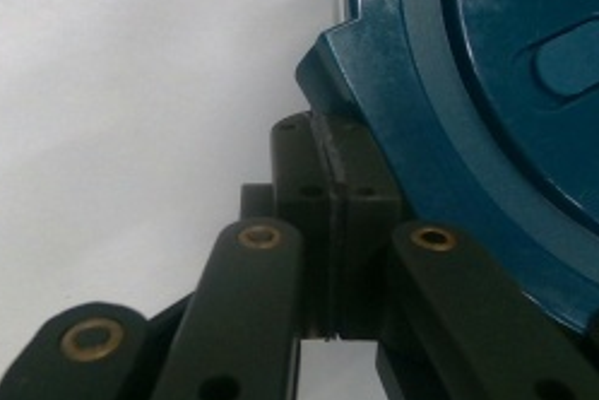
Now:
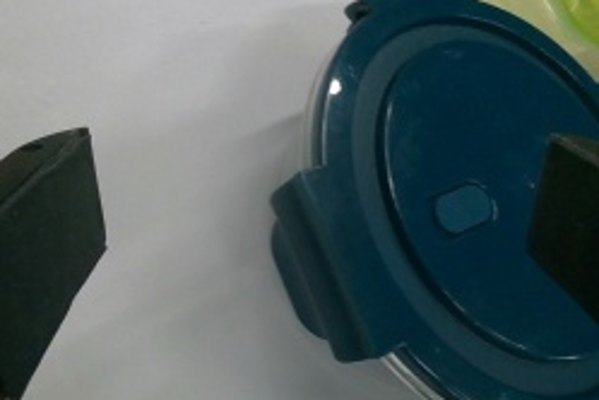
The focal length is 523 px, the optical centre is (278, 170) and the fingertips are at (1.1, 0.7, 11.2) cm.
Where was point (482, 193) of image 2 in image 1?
out of view
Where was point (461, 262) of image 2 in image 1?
[579, 135]
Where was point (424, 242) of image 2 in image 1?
[518, 112]
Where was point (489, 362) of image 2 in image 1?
out of view
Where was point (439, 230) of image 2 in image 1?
[542, 92]
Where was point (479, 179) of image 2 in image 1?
out of view
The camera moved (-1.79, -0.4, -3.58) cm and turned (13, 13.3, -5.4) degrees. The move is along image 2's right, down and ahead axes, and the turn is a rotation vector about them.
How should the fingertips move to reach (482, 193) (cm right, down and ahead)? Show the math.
Same point in image 1: out of view, so can't triangulate
Estimated depth ≈ 15.4 cm
Right of the camera = (x - centre x) * depth / focal length = (482 - 278) * 15.4 / 523 = 6.0 cm
Down from the camera = (y - centre y) * depth / focal length = (193 - 170) * 15.4 / 523 = 0.7 cm
From the fingertips = (right, down, depth) - fingertips = (6.0, 0.7, 15.4) - (1.1, 0.7, 11.2) = (4.9, 0.0, 4.2) cm
If I closed now, would that point be between the fingertips? no
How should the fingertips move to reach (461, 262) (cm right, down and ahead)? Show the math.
Same point in image 1: (579, 135)
Lens distortion: small
With the camera's turn undone = (579, 135) rotated by (-13, -13.3, 5.4) degrees = (434, 273)
Shift in x = 434 - 461 = -27 px
Pixels from centre = 434 - 278 = 156 px
Depth = (focal length * move right - pixels from centre * move ahead) / shift = (523 * (-1.79) - 156 * (-3.58)) / (-27) = (-936.17 - (-558.48)) / (-27) = -377.69 / (-27) = 14.0 cm
Right of the camera = (x - centre x) * depth / focal length = (461 - 278) * 14.0 / 523 = 4.9 cm
Down from the camera = (y - centre y) * depth / focal length = (262 - 170) * 14.0 / 523 = 2.5 cm
From the fingertips = (right, down, depth) - fingertips = (4.9, 2.5, 14.0) - (1.1, 0.7, 11.2) = (3.8, 1.8, 2.8) cm
If I closed now, would that point be between the fingertips? no
